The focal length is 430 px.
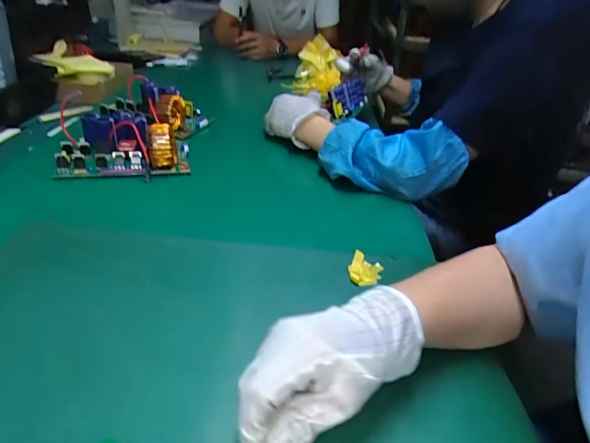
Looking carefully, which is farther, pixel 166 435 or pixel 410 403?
pixel 410 403

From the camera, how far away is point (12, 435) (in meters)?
0.286

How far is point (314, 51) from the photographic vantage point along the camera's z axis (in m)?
1.346

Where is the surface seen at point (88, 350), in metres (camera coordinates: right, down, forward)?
(-0.169, 0.106, 0.343)

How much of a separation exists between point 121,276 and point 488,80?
1.798 feet

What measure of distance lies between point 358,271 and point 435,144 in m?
0.237

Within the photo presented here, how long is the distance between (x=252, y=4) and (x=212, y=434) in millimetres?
1616

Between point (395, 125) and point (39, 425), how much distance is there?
1.329m

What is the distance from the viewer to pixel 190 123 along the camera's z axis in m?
0.825

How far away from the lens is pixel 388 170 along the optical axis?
62.6 centimetres

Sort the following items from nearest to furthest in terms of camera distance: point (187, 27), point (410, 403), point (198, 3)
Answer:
point (410, 403) < point (187, 27) < point (198, 3)

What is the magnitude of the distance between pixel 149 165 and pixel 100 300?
29.0 cm

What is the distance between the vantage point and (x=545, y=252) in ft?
1.144

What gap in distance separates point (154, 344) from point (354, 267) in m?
0.222

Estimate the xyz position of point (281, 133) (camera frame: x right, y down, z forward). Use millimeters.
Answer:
(-26, -160, 778)

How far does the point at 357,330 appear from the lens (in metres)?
0.286

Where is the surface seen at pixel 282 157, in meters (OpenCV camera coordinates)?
(-0.023, -0.117, 0.775)

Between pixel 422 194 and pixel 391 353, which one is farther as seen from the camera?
pixel 422 194

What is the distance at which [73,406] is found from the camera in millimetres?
304

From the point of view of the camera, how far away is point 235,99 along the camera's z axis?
4.419 ft

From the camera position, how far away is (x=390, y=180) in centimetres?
62.6

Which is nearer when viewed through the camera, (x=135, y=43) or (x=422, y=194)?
(x=422, y=194)

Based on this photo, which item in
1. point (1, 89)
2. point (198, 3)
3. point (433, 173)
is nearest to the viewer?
point (433, 173)
